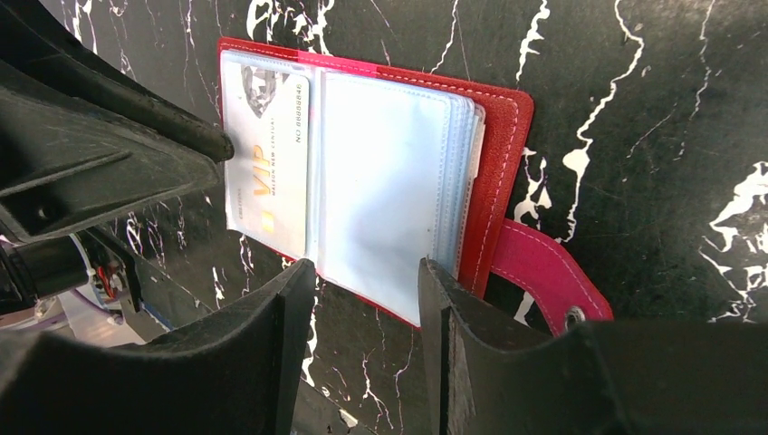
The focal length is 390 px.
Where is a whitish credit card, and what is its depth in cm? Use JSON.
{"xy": [264, 99], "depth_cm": 17.7}
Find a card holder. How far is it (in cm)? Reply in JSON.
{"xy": [363, 213], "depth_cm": 16.2}
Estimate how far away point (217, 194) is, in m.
0.244
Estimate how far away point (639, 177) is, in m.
0.108
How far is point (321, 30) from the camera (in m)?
0.157
